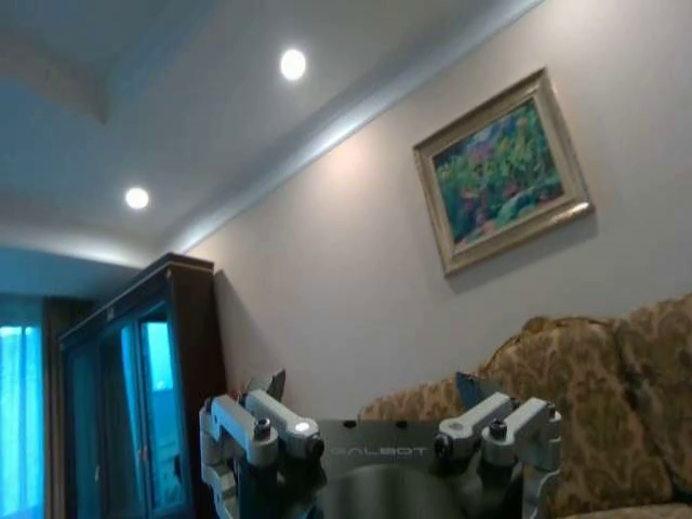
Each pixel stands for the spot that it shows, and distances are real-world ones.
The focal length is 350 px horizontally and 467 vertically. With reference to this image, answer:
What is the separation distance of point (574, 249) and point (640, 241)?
0.270 meters

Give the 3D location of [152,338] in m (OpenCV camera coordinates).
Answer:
(-1.533, 0.426, 2.731)

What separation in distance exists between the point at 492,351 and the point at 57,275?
3.451 m

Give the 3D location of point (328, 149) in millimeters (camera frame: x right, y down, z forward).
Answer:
(-154, -635, 2558)

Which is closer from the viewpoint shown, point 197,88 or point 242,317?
point 197,88

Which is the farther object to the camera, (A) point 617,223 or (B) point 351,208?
(B) point 351,208

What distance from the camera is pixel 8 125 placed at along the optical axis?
6.693 feet

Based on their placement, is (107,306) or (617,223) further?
(107,306)

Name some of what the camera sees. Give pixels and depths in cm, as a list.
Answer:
- framed painting (504, 174): 196.8 cm

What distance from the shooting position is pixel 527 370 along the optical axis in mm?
1591

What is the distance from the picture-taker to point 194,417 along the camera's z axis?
238.2 centimetres

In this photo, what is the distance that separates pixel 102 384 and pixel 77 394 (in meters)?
0.423

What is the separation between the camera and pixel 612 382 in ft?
4.665

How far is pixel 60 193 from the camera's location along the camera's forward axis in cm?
258.4

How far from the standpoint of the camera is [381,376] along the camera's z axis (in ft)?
7.148

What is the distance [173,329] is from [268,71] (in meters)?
1.502

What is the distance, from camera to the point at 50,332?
10.795 feet

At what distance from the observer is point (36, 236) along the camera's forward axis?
261.0cm
